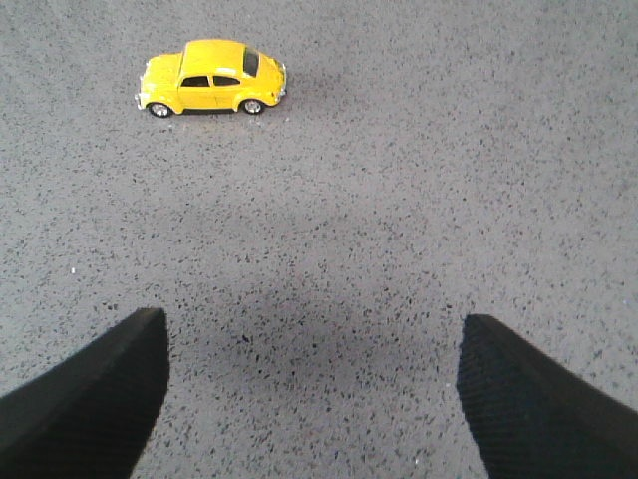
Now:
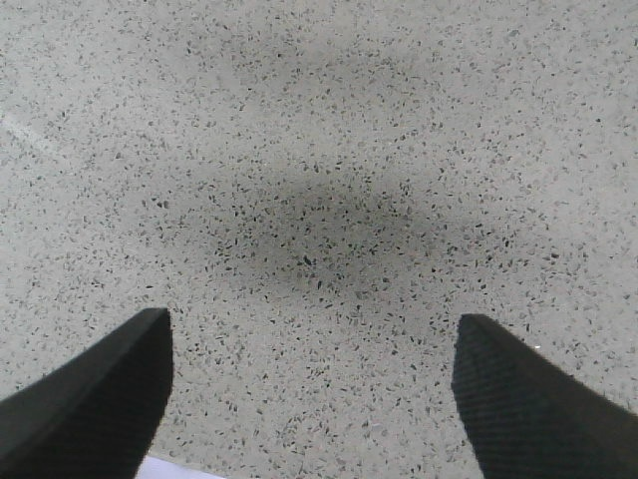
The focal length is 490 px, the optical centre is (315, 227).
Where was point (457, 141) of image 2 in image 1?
[360, 227]
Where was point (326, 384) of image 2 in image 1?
[270, 449]
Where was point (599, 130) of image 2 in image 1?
[467, 208]
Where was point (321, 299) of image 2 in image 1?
[260, 371]
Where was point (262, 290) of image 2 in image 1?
[206, 371]
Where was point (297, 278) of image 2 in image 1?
[237, 355]
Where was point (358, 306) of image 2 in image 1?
[293, 373]
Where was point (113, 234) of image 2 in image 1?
[66, 339]
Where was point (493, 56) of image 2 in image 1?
[379, 162]
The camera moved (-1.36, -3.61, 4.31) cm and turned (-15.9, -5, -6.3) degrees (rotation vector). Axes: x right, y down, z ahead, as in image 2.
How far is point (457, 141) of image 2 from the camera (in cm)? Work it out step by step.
Same point in image 1: (360, 227)
Lens distortion: small
With the camera's turn undone = (360, 227) rotated by (15.9, 5, 6.3) degrees = (414, 95)
Parallax in y = 95 - 141 = -46 px
Pixels from centre = 95 - 227 = -132 px
Depth = (focal length * move down - pixels from centre * move ahead) / parallax = (490 * (-3.61) - (-132) * 4.31) / (-46) = (-1768.9 - (-568.92)) / (-46) = -1199.98 / (-46) = 26.1 cm
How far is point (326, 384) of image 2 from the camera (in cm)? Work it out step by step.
Same point in image 1: (270, 449)
Lens distortion: small
With the camera's turn undone = (270, 449) rotated by (15.9, 5, 6.3) degrees = (300, 296)
Parallax in y = 296 - 384 = -88 px
Pixels from centre = 296 - 227 = 69 px
Depth = (focal length * move down - pixels from centre * move ahead) / parallax = (490 * (-3.61) - 69 * 4.31) / (-88) = (-1768.9 - 297.39) / (-88) = -2066.29 / (-88) = 23.5 cm
